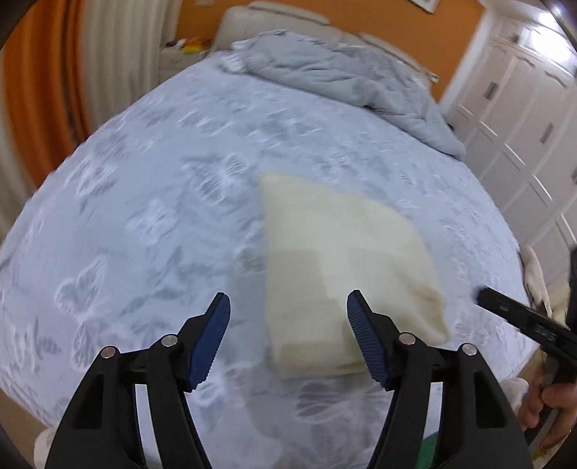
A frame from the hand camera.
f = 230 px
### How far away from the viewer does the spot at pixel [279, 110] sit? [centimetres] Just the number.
60.8

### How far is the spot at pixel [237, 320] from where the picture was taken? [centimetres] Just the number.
22.7

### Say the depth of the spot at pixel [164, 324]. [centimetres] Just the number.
19.7

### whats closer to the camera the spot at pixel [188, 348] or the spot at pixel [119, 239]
spot at pixel [188, 348]

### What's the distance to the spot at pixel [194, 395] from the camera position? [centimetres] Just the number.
16.4

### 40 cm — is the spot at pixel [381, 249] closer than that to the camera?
yes

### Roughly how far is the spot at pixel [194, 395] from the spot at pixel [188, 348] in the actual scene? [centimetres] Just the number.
15.8

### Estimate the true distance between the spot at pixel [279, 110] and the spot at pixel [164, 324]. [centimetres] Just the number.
62.6

